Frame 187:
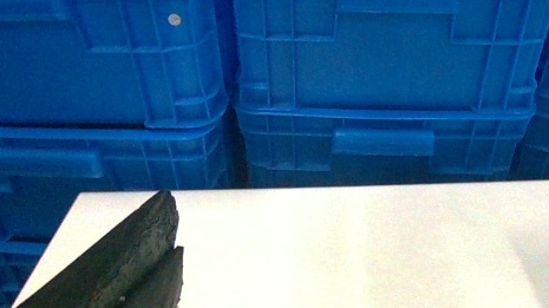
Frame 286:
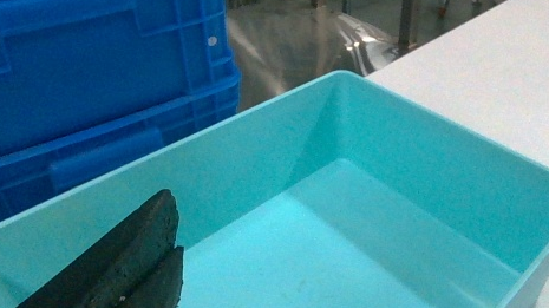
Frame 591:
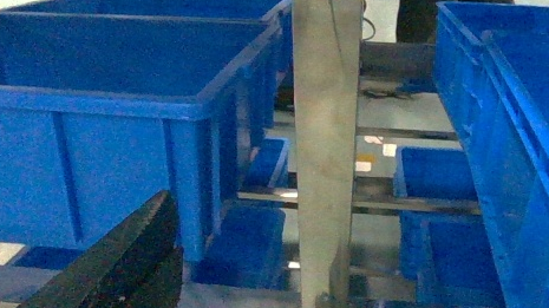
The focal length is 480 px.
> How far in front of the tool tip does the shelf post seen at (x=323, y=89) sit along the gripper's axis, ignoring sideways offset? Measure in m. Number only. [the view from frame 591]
0.162
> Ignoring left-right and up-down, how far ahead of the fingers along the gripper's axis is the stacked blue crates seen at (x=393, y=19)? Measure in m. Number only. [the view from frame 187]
0.326
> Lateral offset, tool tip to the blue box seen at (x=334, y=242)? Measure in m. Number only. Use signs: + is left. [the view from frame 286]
0.005
